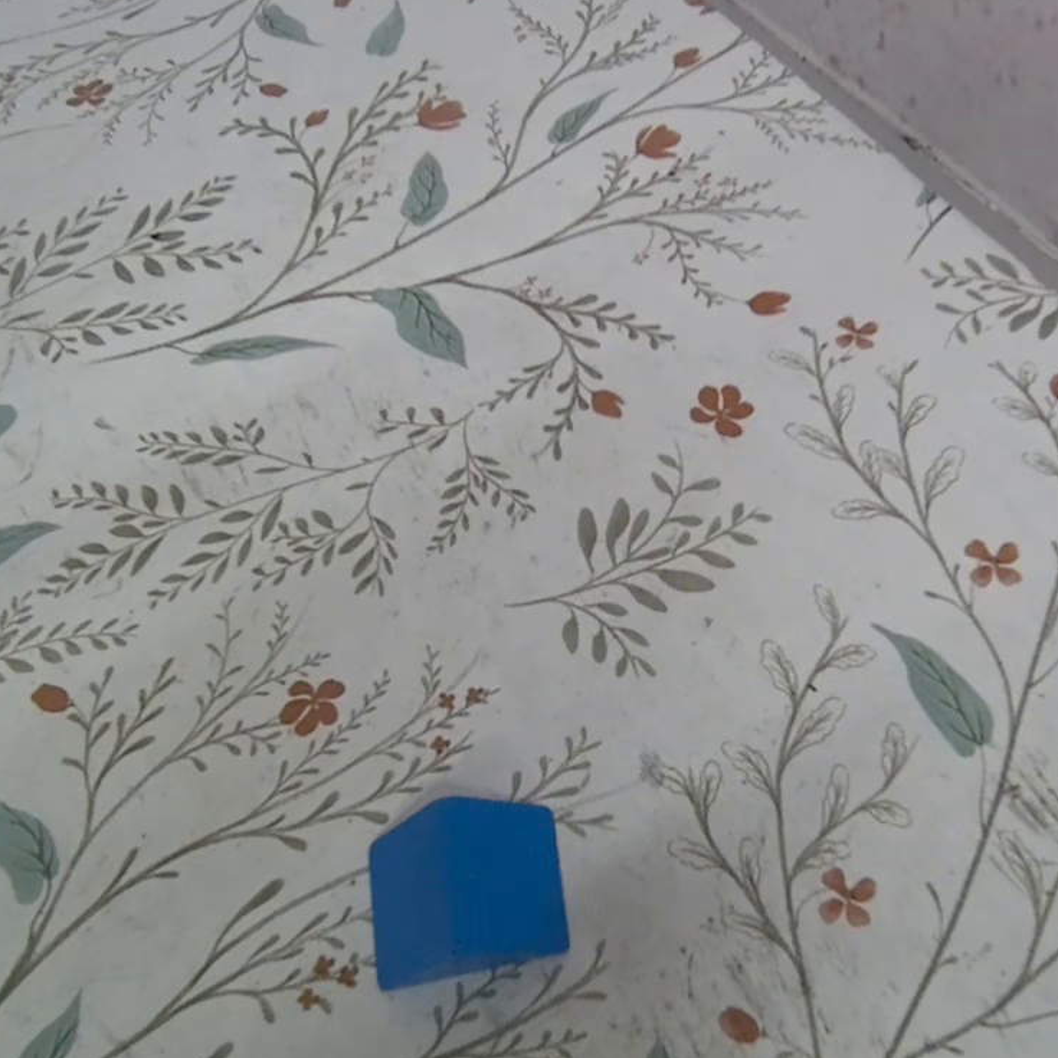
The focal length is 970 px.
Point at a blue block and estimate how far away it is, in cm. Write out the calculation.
Location: (471, 891)
Edge pixels: (371, 901), (562, 875)
Apparent size = √((562 − 371)² + (901 − 875)²) = 193 px
Real size ≈ 4.0 cm
Distance = focal length × real size ÷ apparent size = 970 × 4.0 ÷ 193 = 20.1 cm
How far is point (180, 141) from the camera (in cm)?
32.9
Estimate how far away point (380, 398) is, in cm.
27.3
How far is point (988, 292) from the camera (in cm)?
27.8
